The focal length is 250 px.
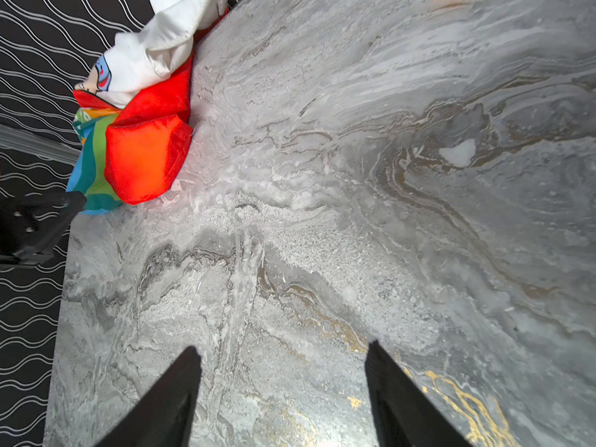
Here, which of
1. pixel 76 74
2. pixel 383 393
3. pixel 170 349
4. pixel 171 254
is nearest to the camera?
pixel 383 393

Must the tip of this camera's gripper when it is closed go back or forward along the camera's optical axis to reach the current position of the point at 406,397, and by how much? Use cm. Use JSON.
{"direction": "back", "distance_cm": 2.3}

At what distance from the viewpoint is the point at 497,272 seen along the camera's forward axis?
164 millimetres

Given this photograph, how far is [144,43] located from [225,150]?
179 mm

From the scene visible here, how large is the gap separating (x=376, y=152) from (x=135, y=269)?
403 millimetres

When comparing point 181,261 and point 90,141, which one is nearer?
point 181,261

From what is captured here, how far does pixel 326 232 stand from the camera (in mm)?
228

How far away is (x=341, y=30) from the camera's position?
0.250 m

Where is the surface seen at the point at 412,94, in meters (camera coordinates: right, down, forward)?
(0.092, -0.097, 0.205)

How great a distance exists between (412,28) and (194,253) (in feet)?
1.058

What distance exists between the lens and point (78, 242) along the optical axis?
0.557 metres

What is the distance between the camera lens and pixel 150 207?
403 mm

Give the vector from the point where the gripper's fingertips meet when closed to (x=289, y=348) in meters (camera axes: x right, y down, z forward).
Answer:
(-0.001, 0.059, 0.137)

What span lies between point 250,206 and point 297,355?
0.496 ft

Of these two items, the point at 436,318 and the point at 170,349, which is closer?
the point at 436,318

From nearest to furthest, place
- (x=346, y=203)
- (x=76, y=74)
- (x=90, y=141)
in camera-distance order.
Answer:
(x=346, y=203), (x=90, y=141), (x=76, y=74)

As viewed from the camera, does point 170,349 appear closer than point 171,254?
Yes

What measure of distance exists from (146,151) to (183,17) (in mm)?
186

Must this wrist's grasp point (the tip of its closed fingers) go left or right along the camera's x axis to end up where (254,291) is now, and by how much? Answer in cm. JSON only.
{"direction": "left", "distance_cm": 3.9}

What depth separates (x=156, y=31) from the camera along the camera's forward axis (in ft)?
1.080

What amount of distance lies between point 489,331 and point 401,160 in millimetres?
122

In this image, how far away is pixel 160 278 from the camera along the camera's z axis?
35.8cm

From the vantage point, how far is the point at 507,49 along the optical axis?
6.95 inches

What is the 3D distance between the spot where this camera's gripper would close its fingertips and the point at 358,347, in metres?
0.125

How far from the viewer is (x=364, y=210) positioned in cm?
21.4

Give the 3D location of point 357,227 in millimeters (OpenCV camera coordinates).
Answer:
(49, 2, 214)

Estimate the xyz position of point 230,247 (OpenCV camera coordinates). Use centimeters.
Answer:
(-8.1, 2.6, 29.2)
